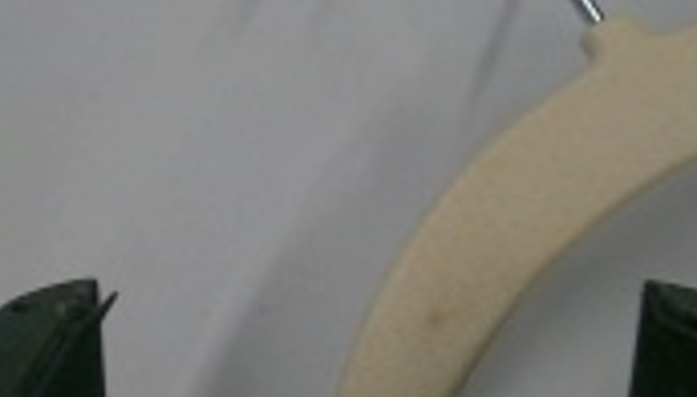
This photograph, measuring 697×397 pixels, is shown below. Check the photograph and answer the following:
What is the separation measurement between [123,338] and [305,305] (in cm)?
3.0

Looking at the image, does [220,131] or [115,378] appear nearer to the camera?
[115,378]

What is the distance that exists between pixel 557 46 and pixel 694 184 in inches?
1.41

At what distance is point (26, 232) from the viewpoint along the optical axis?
147 millimetres

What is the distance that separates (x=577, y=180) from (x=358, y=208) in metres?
0.06

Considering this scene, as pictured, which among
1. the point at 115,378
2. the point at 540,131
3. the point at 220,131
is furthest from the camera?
the point at 220,131

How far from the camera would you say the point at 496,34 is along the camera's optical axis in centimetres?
17.3

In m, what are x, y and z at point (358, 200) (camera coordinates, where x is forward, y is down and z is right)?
(0.155, 0.001, 0.001)

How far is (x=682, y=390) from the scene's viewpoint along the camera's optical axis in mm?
94

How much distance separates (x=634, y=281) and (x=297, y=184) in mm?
59

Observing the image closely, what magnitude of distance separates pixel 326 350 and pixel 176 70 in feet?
0.20

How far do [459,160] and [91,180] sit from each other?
65 mm

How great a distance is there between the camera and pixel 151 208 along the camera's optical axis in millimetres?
151

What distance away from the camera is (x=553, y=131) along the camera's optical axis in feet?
0.33

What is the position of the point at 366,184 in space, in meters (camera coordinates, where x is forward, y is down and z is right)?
(0.156, -0.002, 0.003)

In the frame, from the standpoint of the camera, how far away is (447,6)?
0.18 meters

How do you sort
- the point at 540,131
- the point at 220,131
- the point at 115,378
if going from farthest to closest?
the point at 220,131 > the point at 115,378 > the point at 540,131

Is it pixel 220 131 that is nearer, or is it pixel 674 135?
pixel 674 135

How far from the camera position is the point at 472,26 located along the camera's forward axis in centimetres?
17.4

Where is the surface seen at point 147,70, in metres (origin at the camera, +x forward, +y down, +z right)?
(0.164, -0.023, -0.037)

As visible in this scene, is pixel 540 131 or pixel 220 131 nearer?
pixel 540 131

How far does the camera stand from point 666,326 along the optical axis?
0.10m

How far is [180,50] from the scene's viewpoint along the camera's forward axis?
0.545 feet
